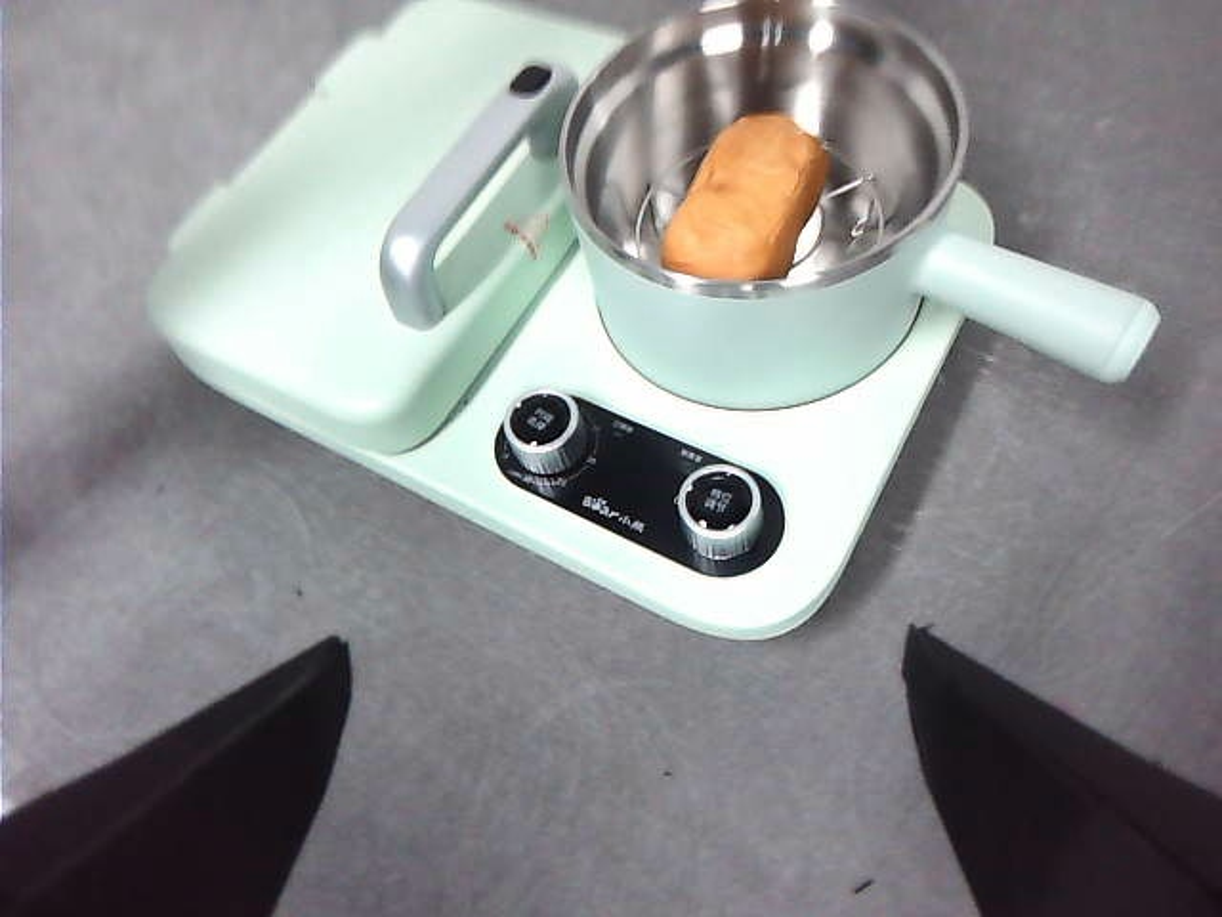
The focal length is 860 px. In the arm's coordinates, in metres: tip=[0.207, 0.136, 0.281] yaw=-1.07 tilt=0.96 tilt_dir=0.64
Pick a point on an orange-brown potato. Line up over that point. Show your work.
Orange-brown potato: pixel (745, 193)
Spot straight below the gripper: (753, 890)
Gap right in the image ≈ 0.024 m
Gap up in the image ≈ 0.218 m
Image right, in the arm's axes = (cos(yaw), sin(yaw)) = (cos(-1.07), sin(-1.07)) = (0.480, -0.877)
Image up, in the arm's axes = (-sin(yaw), cos(yaw)) = (0.877, 0.480)
Move = gap right × image right + gap up × image up = 0.024 × (0.480, -0.877) + 0.218 × (0.877, 0.480) = (0.203, 0.084) m
New position = tip + move = (0.207, 0.136) + (0.203, 0.084) = (0.410, 0.220) m
Distance to move = √(0.203² + 0.084²) = 0.220 m
Lined up before the move (within 0.02 m)? 0.220 ≥ 0.02, so no
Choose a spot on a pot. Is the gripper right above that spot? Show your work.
Pot: pixel (766, 342)
Spot straight below the gripper: (753, 890)
Gap right in the image ≈ 0.026 m
Gap up in the image ≈ 0.177 m
Image right, in the arm's axes = (cos(yaw), sin(yaw)) = (cos(-1.07), sin(-1.07)) = (0.480, -0.877)
Image up, in the arm's axes = (-sin(yaw), cos(yaw)) = (0.877, 0.480)
Move = gap right × image right + gap up × image up = 0.026 × (0.480, -0.877) + 0.177 × (0.877, 0.480) = (0.168, 0.062) m
New position = tip + move = (0.207, 0.136) + (0.168, 0.062) = (0.375, 0.198) m
Distance to move = √(0.168² + 0.062²) = 0.179 m
Lined up (within 0.02 m)? 0.179 ≥ 0.02, so no
